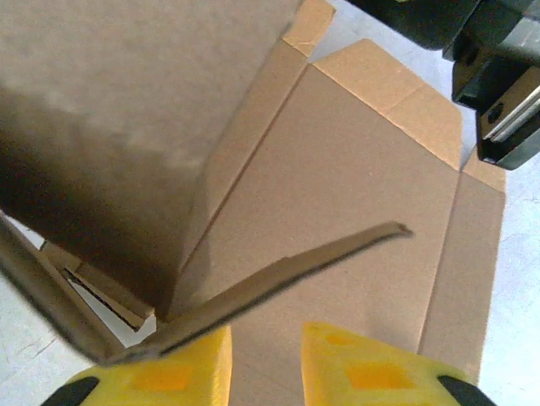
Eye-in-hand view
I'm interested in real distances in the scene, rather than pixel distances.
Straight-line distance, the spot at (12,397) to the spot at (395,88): 0.284 metres.
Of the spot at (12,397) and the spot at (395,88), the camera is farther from the spot at (395,88).
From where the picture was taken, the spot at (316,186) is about 0.216 metres away.
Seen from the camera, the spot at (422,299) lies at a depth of 0.223 metres.
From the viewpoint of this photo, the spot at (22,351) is 0.138 metres away.
